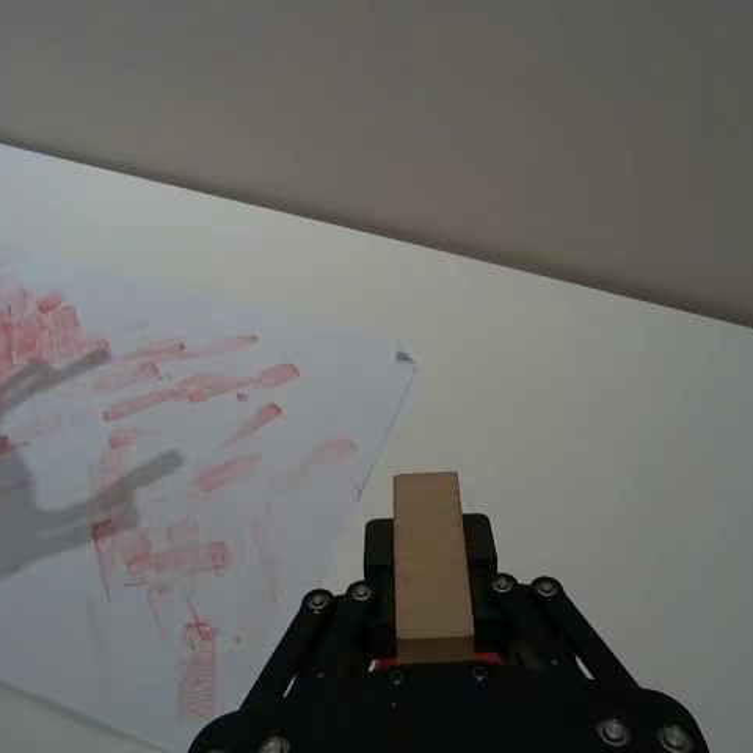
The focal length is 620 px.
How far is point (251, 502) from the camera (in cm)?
27.5
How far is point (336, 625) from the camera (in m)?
0.135
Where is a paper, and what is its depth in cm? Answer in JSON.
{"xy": [116, 455], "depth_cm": 28.8}
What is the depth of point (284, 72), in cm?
36.6
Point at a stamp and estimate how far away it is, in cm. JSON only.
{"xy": [429, 542], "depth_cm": 14.9}
